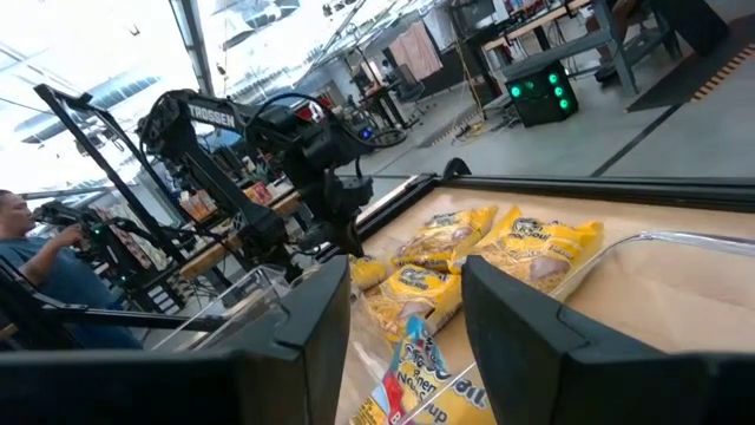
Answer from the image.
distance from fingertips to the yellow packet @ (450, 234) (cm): 41.2
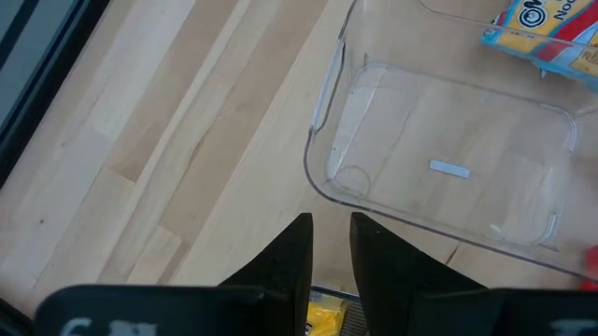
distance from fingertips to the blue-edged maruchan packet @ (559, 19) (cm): 31.8
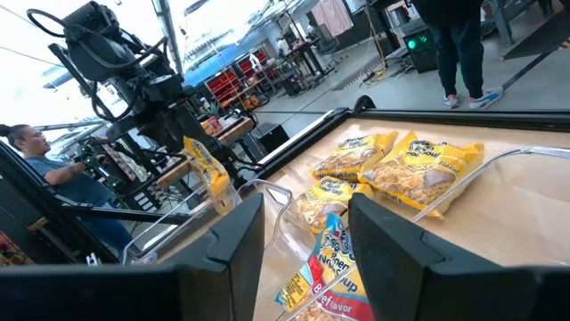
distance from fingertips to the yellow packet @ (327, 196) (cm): 33.1
